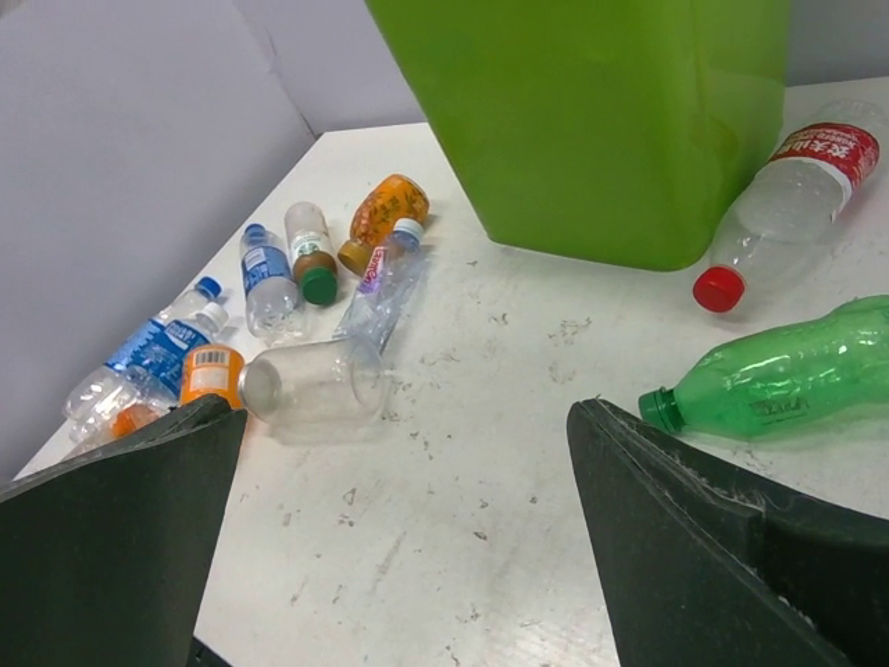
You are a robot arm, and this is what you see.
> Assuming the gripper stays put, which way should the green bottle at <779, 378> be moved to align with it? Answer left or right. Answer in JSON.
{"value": "left"}
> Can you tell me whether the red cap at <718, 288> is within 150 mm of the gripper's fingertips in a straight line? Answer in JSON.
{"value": false}
